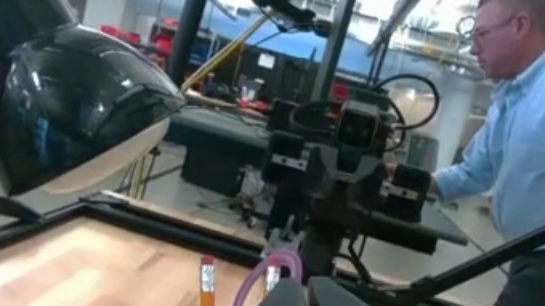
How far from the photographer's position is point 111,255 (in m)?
0.558

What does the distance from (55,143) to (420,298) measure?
19.97 inches

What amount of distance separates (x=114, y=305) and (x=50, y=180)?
0.649ft

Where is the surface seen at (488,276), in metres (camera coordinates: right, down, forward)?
(0.327, 0.188, 0.779)

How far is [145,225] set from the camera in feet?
2.151

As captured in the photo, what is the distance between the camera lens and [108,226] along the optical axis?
63.7 centimetres

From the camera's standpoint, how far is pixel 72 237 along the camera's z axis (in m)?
0.577

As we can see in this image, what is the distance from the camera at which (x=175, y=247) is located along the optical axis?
63.2cm

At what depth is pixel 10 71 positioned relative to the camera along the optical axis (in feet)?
1.048

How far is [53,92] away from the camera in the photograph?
1.035 ft

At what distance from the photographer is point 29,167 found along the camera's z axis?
0.307 m

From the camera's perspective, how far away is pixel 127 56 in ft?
1.125

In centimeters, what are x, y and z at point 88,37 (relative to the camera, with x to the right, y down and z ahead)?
(-11.8, -7.3, 34.0)

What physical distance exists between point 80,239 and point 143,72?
1.024ft

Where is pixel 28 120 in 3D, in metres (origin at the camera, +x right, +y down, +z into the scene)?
(-0.147, -0.019, 0.311)

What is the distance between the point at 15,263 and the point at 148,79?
0.881 feet
